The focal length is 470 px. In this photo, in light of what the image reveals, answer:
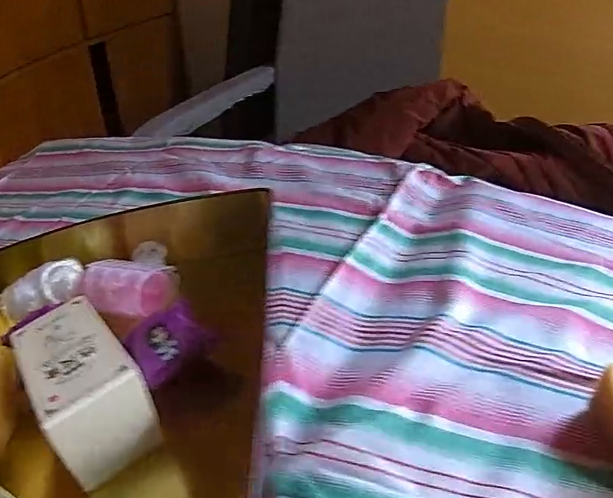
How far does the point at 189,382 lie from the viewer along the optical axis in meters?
0.257

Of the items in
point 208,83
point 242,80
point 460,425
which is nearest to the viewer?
point 460,425

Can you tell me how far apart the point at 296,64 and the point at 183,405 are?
952mm

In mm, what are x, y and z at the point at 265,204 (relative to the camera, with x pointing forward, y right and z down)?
(332, -29, -32)

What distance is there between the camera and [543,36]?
0.775 metres

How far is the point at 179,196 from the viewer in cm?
47.0

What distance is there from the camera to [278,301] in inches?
12.07

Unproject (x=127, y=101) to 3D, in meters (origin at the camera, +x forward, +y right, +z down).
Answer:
(1.268, -0.517, -0.453)

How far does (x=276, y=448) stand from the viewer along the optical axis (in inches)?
8.45

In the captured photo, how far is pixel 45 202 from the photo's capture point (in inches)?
21.81

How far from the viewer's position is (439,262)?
1.077 feet

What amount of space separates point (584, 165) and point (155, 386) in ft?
1.629

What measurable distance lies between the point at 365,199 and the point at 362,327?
0.156 meters

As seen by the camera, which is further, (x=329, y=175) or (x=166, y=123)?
(x=166, y=123)

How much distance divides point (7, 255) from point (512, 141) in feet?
1.814

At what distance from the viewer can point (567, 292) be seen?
0.296m

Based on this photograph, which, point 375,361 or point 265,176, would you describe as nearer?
point 375,361

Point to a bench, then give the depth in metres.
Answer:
(451,382), 0.235 metres
